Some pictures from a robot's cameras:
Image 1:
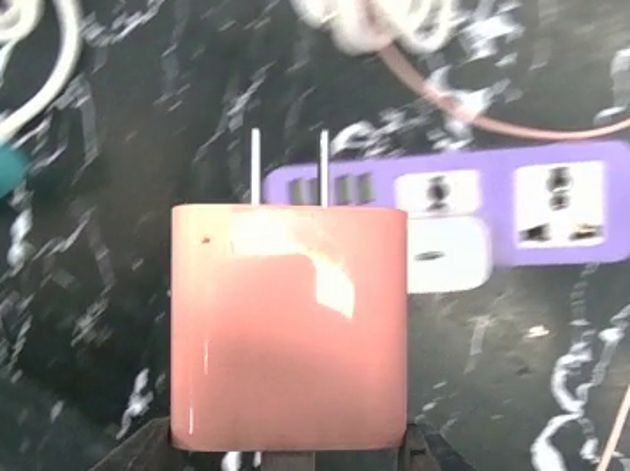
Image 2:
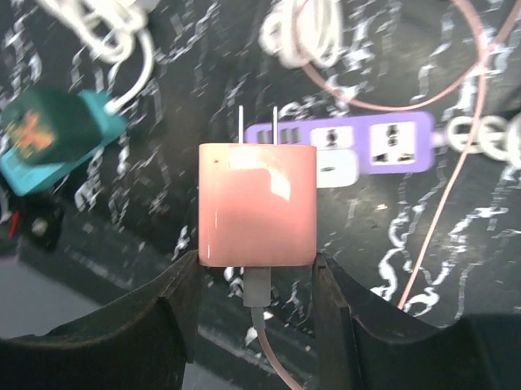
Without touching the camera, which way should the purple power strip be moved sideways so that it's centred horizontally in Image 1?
Left
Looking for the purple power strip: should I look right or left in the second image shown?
Right
